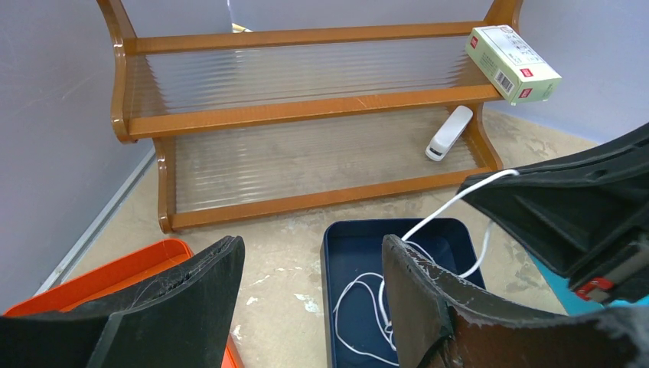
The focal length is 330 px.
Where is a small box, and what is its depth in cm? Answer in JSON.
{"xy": [523, 78], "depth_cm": 36.0}
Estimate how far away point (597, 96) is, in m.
0.541
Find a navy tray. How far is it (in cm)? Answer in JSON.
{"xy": [350, 254], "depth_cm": 43.8}
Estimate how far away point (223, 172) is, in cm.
48.4
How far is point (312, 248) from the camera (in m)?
0.441
